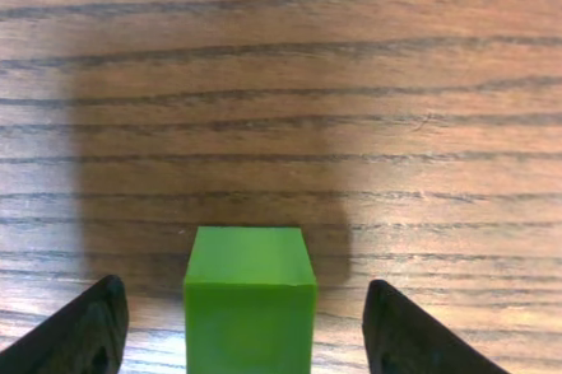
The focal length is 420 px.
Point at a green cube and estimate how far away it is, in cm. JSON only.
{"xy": [251, 288], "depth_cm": 8.2}
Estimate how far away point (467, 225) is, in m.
0.113
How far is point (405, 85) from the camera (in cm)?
10.3
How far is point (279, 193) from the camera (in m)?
0.110
